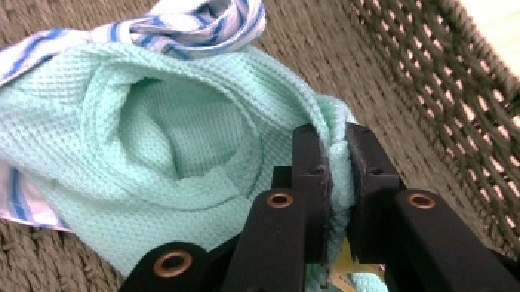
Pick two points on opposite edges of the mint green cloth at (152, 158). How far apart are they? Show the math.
Physical size: about 10.3 cm
Edge pixels: (2, 158), (347, 158)
Size in the image = 347 - 2 = 345 px
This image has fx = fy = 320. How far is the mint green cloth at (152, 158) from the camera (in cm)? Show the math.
Distance = focal length * physical size / size in the image = 320 * 10.3 / 345 = 9.6 cm
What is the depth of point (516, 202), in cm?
15.4
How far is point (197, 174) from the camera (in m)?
0.137
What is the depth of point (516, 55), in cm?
22.7
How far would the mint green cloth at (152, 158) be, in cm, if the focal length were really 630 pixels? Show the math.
Distance = focal length * physical size / size in the image = 630 * 10.3 / 345 = 18.8 cm
